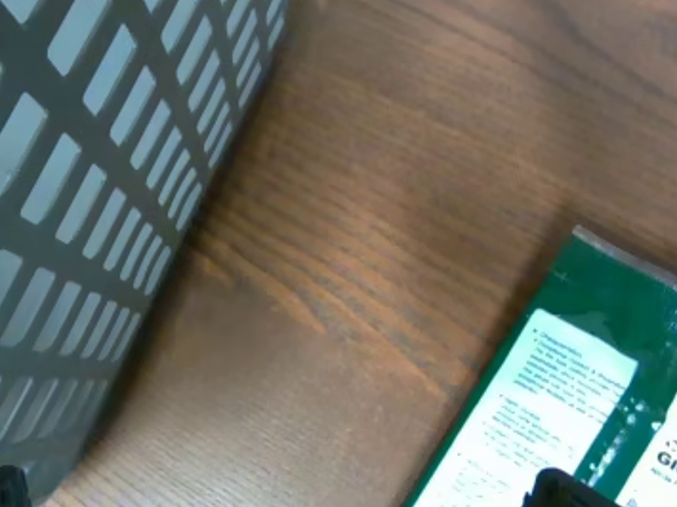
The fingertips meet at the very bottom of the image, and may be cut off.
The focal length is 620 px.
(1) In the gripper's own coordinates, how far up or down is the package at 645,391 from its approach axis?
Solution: down 3.7 inches
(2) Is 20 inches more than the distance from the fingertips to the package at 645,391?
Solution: yes
